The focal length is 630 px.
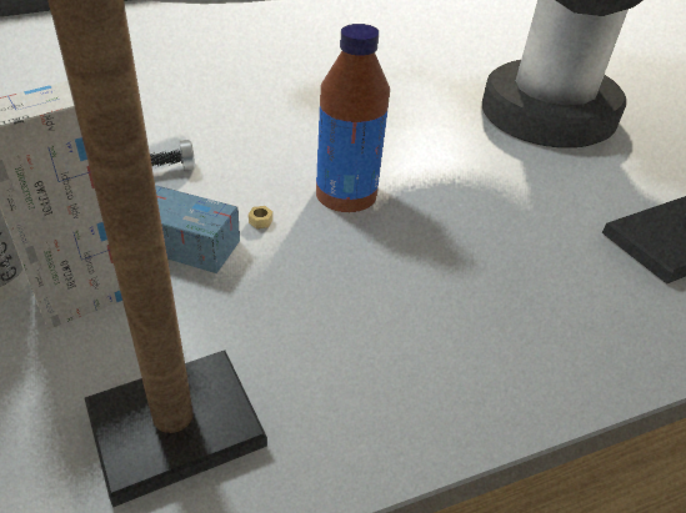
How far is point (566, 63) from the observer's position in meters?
0.643

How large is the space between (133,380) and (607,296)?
36.8cm

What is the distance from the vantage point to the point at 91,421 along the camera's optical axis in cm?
38.0

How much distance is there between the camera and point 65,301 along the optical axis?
1.449 ft

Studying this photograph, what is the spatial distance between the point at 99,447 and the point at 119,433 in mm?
14

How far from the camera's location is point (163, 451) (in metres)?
0.369

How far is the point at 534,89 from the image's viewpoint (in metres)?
0.675

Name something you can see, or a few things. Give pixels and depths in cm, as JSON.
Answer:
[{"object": "box", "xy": [46, 199], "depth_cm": 38.5}, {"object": "nut", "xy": [260, 217], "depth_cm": 54.5}]

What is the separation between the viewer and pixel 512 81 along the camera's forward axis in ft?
2.315

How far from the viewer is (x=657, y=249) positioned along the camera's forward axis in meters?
0.540

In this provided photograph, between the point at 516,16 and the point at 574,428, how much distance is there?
69.5 centimetres

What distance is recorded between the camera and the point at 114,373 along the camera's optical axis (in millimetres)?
424

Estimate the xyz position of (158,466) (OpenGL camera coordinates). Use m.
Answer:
(-0.109, -0.124, -0.361)

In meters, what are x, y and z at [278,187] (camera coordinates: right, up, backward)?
(-0.063, 0.066, -0.596)

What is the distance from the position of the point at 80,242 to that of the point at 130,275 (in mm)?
157
